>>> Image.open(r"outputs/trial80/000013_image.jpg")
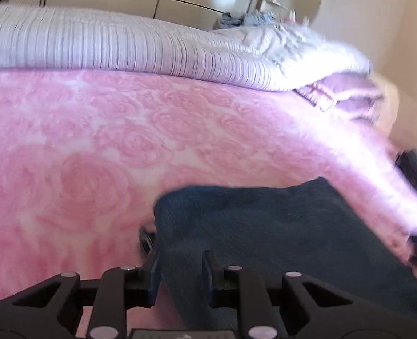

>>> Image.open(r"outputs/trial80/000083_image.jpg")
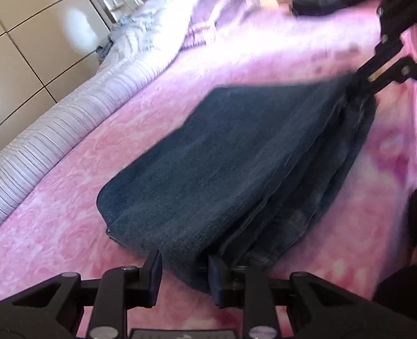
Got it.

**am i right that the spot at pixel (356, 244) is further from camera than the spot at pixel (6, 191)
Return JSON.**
{"estimate": false}

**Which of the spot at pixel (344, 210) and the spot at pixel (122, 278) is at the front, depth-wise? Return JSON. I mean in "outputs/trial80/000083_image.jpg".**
{"estimate": "spot at pixel (122, 278)"}

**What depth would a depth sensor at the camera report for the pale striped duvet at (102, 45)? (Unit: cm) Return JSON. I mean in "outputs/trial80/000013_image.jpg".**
{"estimate_cm": 52.2}

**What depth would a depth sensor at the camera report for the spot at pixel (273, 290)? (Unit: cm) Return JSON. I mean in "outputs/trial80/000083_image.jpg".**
{"estimate_cm": 9.1}

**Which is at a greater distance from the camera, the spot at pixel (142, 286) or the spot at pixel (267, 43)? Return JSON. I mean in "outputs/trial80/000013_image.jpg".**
{"estimate": "spot at pixel (267, 43)"}

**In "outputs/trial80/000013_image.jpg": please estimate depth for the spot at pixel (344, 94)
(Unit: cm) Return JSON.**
{"estimate_cm": 90.7}

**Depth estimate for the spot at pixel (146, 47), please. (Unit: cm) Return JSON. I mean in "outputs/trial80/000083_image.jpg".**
{"estimate_cm": 95.1}

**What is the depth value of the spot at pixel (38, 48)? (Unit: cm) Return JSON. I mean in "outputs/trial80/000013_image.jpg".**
{"estimate_cm": 44.1}

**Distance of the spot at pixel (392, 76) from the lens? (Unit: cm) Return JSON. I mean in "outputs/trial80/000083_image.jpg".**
{"estimate_cm": 20.4}

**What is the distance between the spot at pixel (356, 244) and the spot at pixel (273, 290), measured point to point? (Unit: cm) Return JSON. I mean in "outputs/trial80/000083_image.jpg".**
{"estimate_cm": 14.3}

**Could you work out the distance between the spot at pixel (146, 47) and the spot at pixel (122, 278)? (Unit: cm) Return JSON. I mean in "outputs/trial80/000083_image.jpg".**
{"estimate_cm": 102.4}

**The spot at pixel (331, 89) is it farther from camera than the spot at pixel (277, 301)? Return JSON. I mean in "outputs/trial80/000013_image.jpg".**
{"estimate": true}

